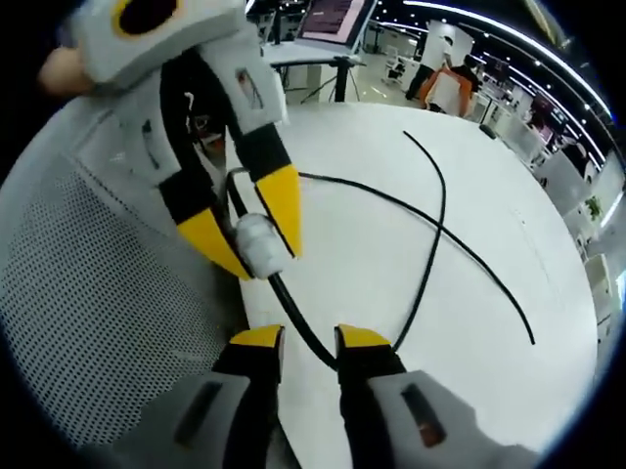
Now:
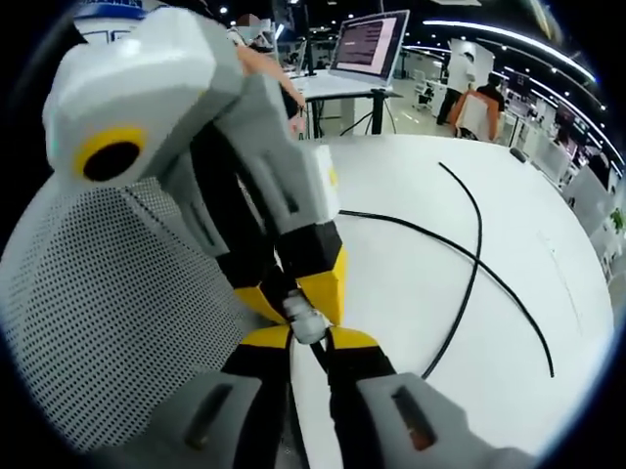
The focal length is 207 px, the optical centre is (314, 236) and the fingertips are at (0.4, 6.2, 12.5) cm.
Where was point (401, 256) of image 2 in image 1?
[361, 219]
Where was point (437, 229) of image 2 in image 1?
[399, 195]
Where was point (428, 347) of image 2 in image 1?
[397, 314]
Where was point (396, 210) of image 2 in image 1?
[358, 175]
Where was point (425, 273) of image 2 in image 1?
[386, 236]
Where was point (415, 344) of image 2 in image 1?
[380, 309]
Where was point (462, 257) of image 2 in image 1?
[424, 223]
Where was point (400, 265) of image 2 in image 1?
[360, 228]
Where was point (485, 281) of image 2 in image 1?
[449, 247]
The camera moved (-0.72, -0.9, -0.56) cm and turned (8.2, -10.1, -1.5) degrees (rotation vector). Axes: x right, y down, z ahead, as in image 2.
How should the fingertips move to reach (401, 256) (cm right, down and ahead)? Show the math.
In image 1: (361, 219)
Lens distortion: small
With the camera's turn undone = (361, 219) rotated by (-8.2, 10.1, 1.5) degrees = (401, 250)
Shift in y = 250 − 256 = -6 px, too small to triangulate
Depth by eye ≈ 25.8 cm
Right of the camera ≈ 11.6 cm
Down from the camera ≈ 2.6 cm
From the fingertips = (right, down, depth) − fingertips = (11.6, 2.6, 25.8) − (0.4, 6.2, 12.5) = (11.2, -3.6, 13.3) cm
Between the fingers? no
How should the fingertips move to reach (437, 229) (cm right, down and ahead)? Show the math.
In image 1: (399, 195)
Lens distortion: too large to triangulate
Depth by eye ≈ 28.6 cm
Right of the camera ≈ 19.5 cm
Down from the camera ≈ -1.2 cm
From the fingertips = (right, down, depth) − fingertips = (19.5, -1.2, 28.6) − (0.4, 6.2, 12.5) = (19.1, -7.4, 16.1) cm
Between the fingers? no
